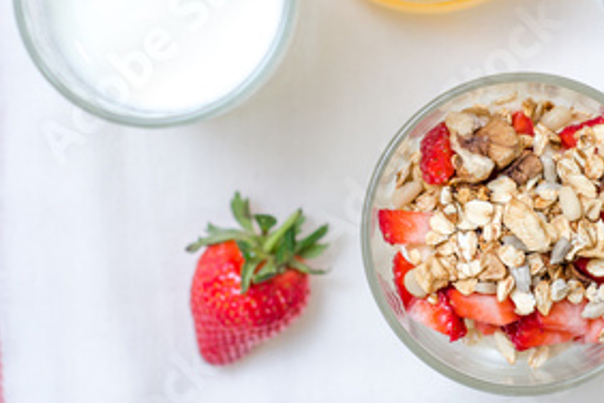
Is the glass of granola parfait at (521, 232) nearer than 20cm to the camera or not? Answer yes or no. No.
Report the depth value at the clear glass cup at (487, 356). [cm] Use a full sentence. Looking through the camera, the clear glass cup at (487, 356) is about 46.2cm away.
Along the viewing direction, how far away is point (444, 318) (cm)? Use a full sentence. The depth of point (444, 318) is 45.0cm.
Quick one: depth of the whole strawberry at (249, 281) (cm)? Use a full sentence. In this image, the depth of the whole strawberry at (249, 281) is roughly 48.2cm.
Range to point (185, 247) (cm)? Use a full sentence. From the lens, point (185, 247) is about 51.1cm away.
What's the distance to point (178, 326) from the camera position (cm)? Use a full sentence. Along the camera's viewing axis, point (178, 326) is 51.1cm out.
